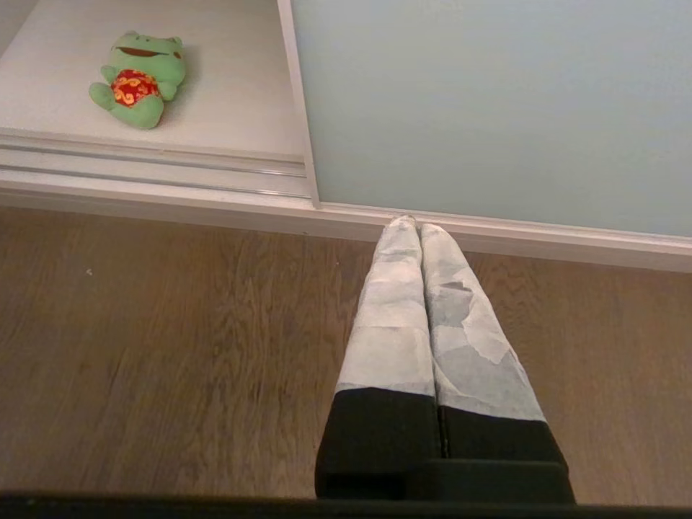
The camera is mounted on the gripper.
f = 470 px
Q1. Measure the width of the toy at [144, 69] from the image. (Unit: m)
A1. 0.118 metres

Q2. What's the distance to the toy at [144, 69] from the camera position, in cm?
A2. 73.8 centimetres

